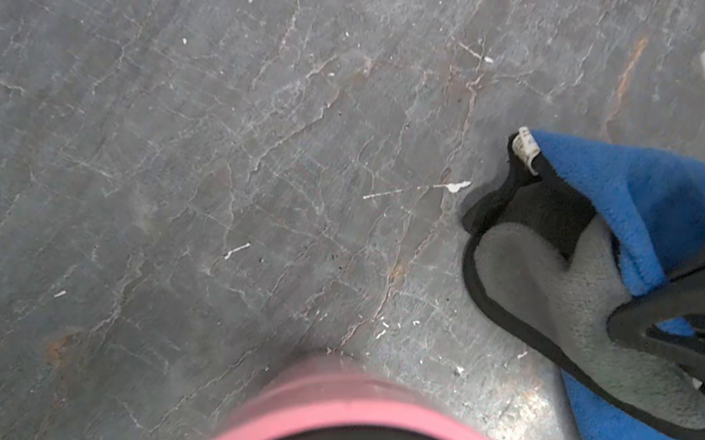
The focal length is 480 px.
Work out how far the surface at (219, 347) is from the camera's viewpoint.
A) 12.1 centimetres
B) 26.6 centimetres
B)
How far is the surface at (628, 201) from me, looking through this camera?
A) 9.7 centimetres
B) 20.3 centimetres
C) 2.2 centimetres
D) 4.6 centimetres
B)
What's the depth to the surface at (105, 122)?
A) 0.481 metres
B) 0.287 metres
B)
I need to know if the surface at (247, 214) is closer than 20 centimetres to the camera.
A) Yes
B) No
B)
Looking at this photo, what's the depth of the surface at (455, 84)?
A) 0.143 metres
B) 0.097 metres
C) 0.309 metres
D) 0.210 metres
C)
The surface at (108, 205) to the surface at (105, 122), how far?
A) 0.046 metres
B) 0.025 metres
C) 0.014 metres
A)
